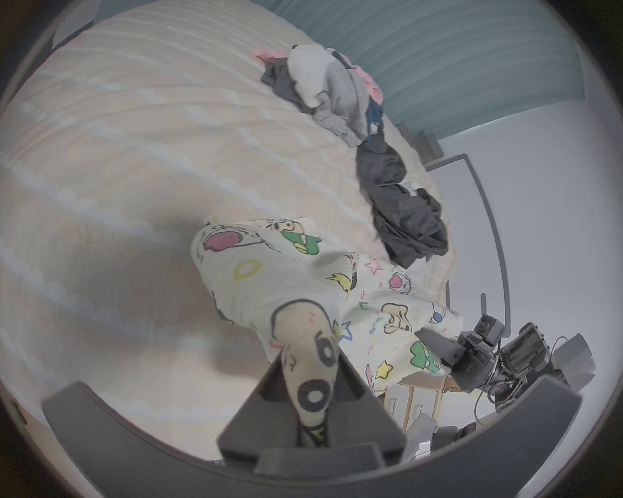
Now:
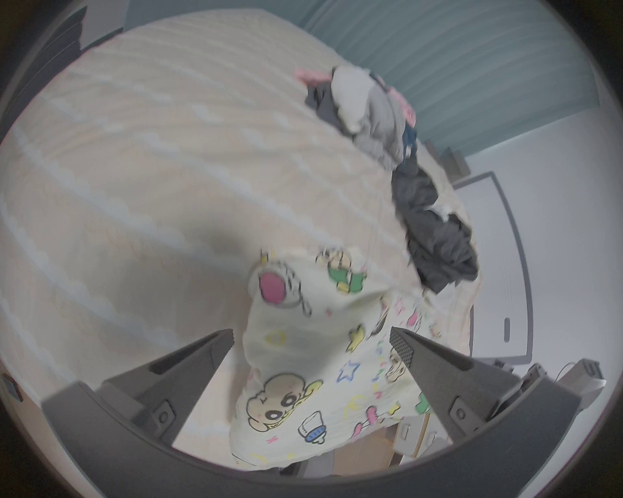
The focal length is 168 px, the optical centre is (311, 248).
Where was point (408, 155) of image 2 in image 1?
[374, 132]
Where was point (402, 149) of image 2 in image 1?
[366, 125]
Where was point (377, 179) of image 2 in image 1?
[339, 154]
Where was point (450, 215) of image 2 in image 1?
[418, 190]
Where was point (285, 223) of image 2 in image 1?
[229, 197]
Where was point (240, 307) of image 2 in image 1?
[181, 284]
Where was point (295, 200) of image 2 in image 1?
[241, 174]
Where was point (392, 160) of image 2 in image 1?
[355, 136]
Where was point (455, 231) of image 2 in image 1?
[422, 205]
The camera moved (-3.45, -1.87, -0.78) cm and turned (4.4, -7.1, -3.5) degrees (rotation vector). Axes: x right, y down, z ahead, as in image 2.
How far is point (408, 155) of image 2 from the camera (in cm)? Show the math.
Same point in image 1: (374, 132)
Lens distortion: too large to triangulate
Depth ≈ 43.5 cm
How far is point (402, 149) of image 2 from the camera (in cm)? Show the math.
Same point in image 1: (366, 125)
Lens distortion: too large to triangulate
Depth ≈ 34.6 cm
